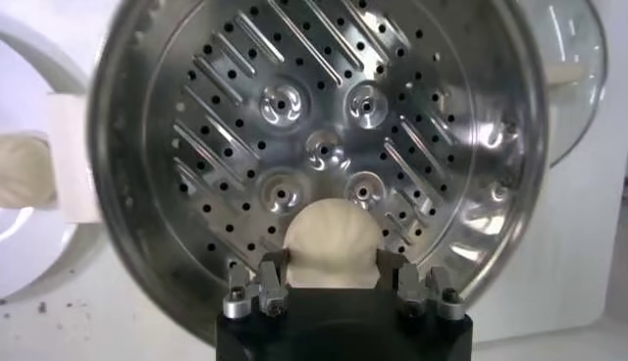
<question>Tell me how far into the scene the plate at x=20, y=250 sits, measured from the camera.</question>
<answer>It's roughly 14.4 inches from the lens.</answer>
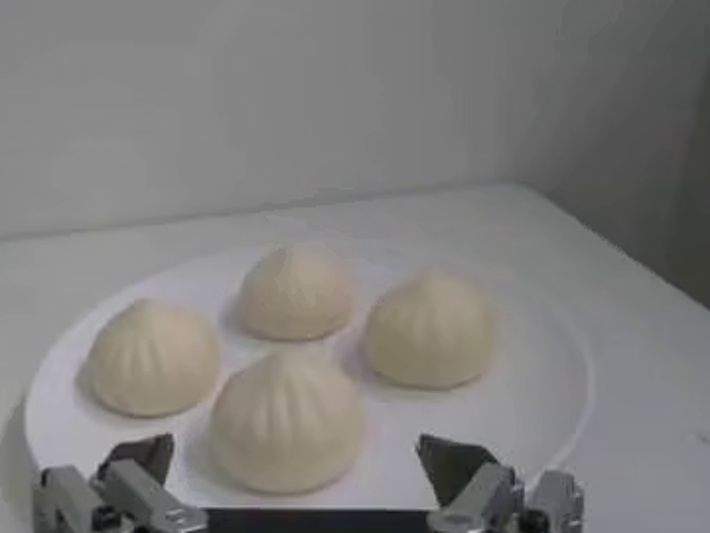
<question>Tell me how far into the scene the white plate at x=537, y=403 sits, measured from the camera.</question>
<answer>It's roughly 13.8 inches from the lens.</answer>
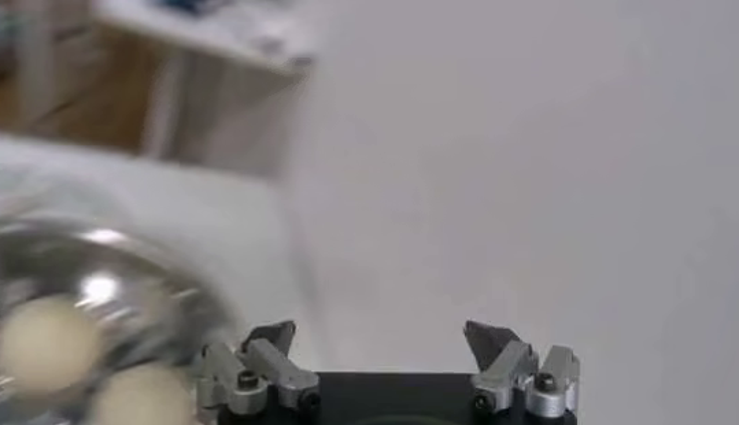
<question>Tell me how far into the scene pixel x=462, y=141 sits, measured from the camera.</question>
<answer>It's roughly 18.7 inches from the lens.</answer>
